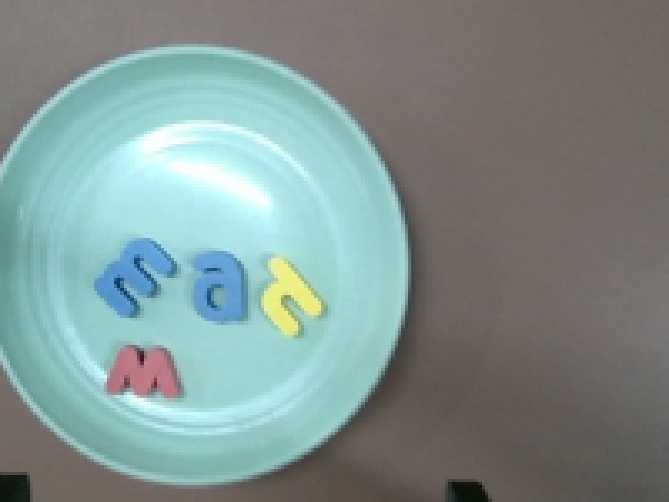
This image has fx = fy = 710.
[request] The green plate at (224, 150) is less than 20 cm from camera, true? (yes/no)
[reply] No
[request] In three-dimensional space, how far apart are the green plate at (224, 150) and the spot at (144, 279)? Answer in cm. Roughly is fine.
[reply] 7 cm
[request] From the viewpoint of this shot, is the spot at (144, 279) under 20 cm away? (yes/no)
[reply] No
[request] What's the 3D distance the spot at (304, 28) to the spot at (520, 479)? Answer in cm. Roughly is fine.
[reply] 24 cm
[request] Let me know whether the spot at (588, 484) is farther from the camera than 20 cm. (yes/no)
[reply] Yes
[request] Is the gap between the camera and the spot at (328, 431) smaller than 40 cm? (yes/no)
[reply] Yes
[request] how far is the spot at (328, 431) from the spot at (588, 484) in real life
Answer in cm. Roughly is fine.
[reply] 13 cm
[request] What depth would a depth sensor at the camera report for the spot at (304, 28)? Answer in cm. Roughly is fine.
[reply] 34 cm
